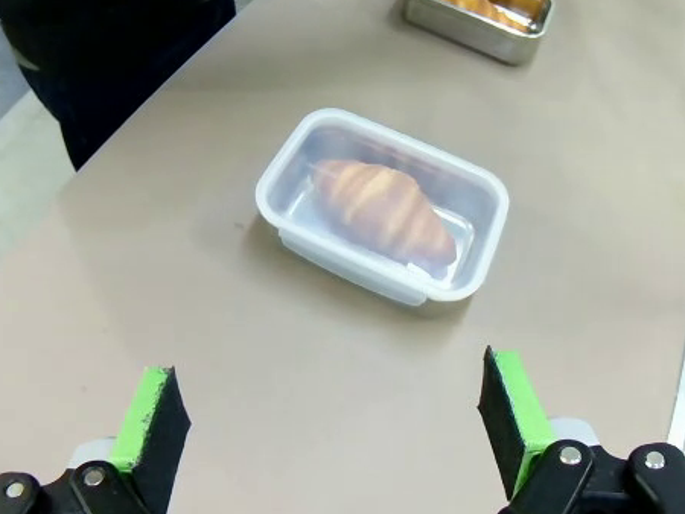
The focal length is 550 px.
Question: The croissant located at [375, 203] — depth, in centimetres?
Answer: 45.9 centimetres

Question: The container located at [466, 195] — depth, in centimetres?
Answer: 47.1 centimetres

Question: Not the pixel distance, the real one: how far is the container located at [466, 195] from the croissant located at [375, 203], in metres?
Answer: 0.083 metres

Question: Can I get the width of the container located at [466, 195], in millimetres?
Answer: 134 millimetres

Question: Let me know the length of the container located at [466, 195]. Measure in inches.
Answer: 7.8 inches

